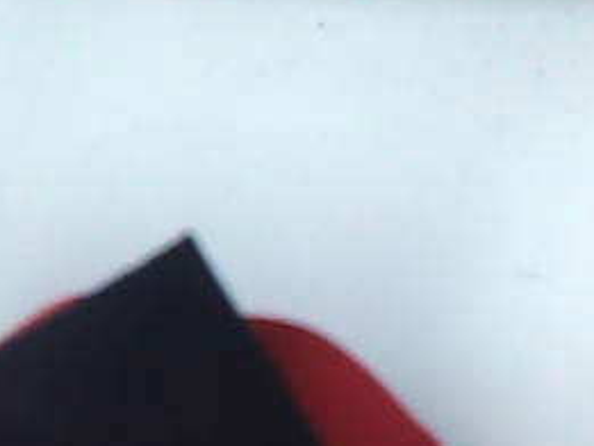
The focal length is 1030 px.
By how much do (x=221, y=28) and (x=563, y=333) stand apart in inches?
2.47

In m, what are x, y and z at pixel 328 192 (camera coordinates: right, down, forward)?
(0.004, -0.004, 0.132)

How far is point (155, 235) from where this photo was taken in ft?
0.43

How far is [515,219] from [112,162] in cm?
5.3

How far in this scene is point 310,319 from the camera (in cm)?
12.5

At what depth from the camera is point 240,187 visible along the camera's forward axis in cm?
13.4

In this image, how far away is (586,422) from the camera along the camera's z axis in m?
0.12

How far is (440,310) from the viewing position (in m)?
0.12

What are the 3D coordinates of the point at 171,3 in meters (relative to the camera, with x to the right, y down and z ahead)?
(-0.018, -0.032, 0.149)

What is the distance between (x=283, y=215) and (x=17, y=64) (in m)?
0.05

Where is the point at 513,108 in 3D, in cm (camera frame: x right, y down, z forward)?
(2.8, -1.5, 13.5)

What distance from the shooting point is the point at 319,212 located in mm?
131

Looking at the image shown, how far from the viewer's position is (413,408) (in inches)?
4.69

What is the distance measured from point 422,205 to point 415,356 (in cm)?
1.9

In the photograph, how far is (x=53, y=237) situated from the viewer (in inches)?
5.24

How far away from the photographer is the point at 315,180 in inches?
5.23

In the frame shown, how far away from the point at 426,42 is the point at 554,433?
0.06 metres
